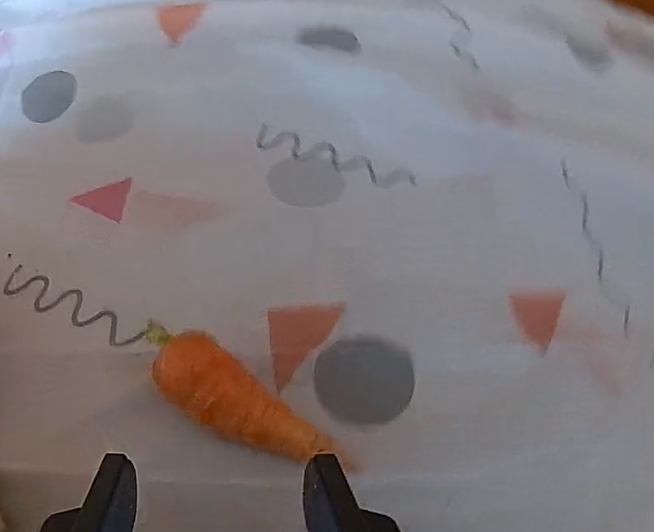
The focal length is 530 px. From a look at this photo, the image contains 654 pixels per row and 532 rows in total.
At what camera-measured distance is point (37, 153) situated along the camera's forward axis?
0.695 feet

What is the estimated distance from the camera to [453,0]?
0.310 meters

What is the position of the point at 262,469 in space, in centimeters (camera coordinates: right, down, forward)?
(-1.6, 5.5, 13.6)

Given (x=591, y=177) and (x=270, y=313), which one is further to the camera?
(x=591, y=177)

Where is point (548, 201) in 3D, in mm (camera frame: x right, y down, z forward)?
(90, -27, 201)

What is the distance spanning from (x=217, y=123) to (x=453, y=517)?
7.22 inches

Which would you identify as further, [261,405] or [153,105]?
[153,105]

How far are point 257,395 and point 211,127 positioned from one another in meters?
0.133

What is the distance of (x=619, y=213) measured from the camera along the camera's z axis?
0.621 feet

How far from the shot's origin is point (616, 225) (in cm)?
19.1

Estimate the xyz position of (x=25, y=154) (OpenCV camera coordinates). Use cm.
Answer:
(-13.4, -5.5, 21.2)

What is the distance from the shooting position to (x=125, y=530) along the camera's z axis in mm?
92

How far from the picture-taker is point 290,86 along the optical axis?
0.235m

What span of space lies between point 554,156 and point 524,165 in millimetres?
13

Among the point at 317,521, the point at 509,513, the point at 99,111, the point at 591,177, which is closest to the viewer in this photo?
the point at 317,521

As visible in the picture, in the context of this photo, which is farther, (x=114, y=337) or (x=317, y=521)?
(x=114, y=337)

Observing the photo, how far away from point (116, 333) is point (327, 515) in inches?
3.89

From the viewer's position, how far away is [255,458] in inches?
5.44

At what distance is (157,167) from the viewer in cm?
21.0

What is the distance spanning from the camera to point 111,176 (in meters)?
0.205

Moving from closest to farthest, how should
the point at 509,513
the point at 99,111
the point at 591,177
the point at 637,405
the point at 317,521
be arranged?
the point at 317,521 → the point at 509,513 → the point at 637,405 → the point at 591,177 → the point at 99,111

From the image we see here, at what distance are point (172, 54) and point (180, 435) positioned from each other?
181 mm

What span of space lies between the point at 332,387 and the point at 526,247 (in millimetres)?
97
